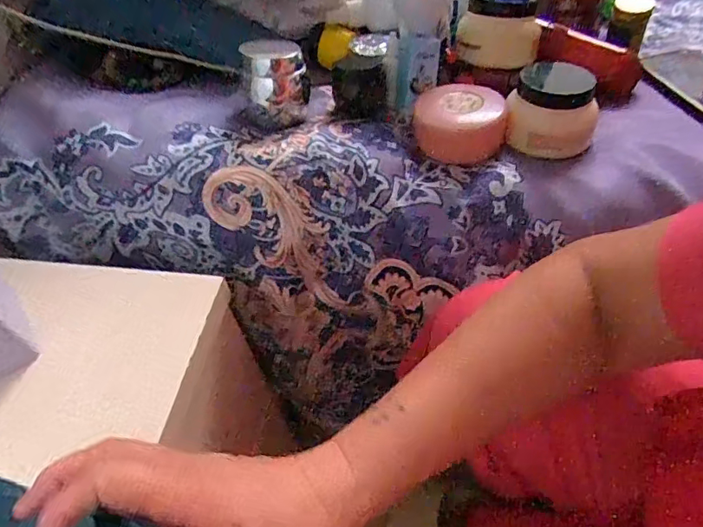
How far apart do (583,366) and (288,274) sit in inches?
10.37

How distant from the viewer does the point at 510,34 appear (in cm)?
51.0

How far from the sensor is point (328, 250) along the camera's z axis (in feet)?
1.493

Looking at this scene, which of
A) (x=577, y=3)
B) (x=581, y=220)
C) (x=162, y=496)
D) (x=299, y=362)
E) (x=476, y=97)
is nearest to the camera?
(x=162, y=496)

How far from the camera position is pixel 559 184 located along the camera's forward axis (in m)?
0.437

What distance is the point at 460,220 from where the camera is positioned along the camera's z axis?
1.428ft

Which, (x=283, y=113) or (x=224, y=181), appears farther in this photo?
(x=283, y=113)

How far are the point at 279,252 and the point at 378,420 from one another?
22.4 cm

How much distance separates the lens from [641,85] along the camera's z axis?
1.734ft

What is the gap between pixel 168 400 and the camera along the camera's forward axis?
0.447 meters

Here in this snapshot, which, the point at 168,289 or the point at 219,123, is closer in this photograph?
the point at 168,289

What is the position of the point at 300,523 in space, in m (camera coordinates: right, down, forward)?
(-0.023, 0.117, 0.233)

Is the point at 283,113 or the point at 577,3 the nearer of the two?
the point at 283,113

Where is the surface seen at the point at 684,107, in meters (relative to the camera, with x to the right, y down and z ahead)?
(0.334, -0.157, 0.485)

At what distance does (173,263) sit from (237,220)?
0.078 metres

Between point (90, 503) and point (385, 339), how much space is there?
1.013ft

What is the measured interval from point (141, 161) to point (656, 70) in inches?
21.75

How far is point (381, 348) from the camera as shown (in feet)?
1.639

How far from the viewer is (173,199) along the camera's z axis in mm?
455

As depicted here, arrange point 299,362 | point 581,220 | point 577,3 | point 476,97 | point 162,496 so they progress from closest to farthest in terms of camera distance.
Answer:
point 162,496 → point 581,220 → point 476,97 → point 299,362 → point 577,3

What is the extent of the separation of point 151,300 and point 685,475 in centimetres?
41.1

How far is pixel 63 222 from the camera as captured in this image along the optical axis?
1.598 feet

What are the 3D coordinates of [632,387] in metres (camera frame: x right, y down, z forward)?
(0.179, 0.079, 0.311)
